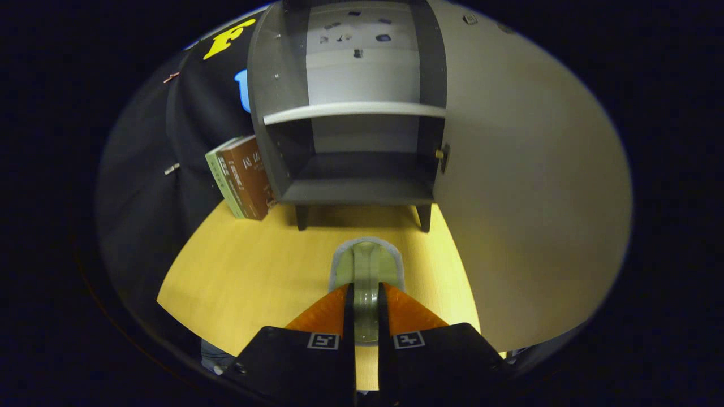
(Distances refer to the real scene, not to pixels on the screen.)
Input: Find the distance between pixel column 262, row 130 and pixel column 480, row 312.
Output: About 45.5 centimetres apart.
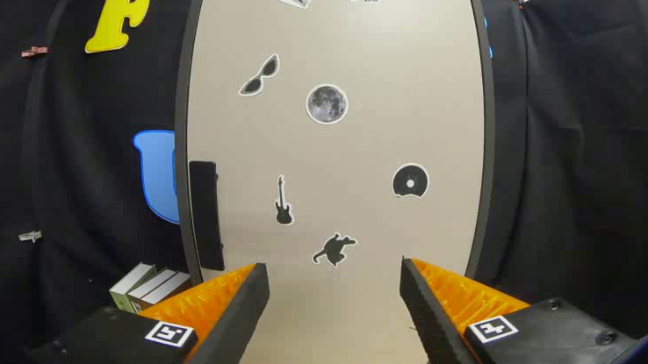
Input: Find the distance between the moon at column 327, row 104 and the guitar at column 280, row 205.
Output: About 13.7 centimetres apart.
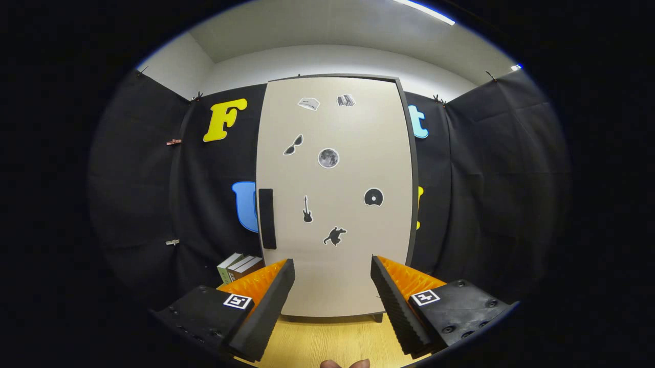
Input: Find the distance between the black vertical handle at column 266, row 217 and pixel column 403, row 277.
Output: About 24.8 centimetres apart.
